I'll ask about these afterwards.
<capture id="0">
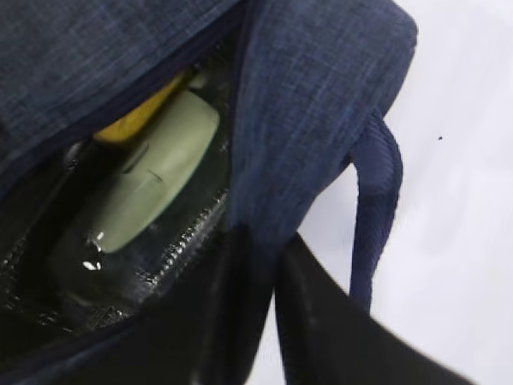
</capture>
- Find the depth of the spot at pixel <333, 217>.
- 0.337 m.
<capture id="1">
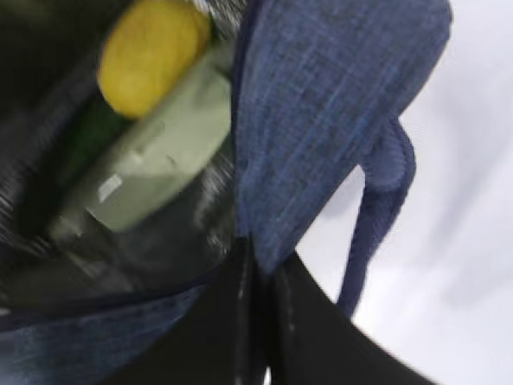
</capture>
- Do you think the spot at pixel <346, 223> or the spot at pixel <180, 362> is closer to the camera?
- The spot at pixel <180, 362>.
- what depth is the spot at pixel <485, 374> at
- 0.288 m.
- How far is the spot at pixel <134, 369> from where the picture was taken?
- 0.064 m.
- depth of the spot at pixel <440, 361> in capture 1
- 0.290 m.
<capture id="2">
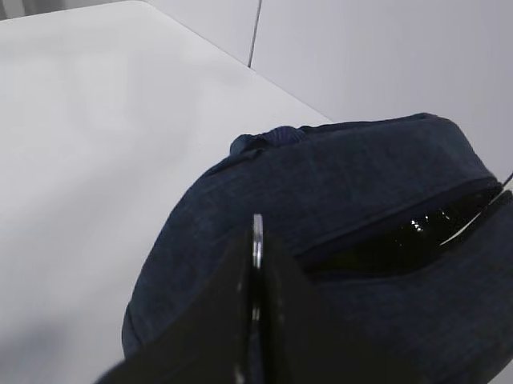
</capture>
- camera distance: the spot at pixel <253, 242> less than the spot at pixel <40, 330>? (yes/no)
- Yes.
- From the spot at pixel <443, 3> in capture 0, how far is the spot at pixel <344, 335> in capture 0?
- 0.373 m.
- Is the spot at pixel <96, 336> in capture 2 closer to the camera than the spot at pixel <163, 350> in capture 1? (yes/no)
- No.
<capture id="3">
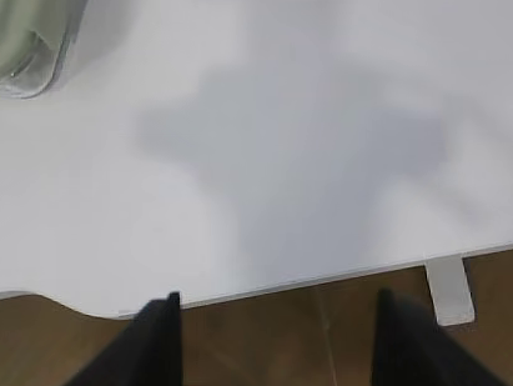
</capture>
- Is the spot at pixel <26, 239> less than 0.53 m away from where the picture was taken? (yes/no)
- Yes.
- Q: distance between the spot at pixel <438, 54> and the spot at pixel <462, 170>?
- 0.067 m.
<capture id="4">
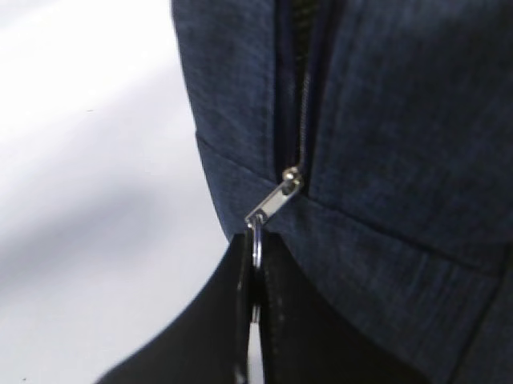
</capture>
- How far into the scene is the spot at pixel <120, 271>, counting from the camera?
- 0.211 m.
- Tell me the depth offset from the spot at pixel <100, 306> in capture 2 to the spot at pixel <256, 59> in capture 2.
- 0.307 m.
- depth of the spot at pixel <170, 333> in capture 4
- 0.070 m.
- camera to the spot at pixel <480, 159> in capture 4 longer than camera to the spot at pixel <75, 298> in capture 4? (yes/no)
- No.
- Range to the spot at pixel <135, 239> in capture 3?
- 0.337 m.
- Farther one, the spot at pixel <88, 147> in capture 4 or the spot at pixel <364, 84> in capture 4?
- The spot at pixel <88, 147> in capture 4.
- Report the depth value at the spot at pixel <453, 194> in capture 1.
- 0.295 m.
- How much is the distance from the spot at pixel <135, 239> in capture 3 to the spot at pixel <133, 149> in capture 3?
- 0.052 m.
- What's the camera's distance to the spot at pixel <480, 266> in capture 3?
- 1.179 m.
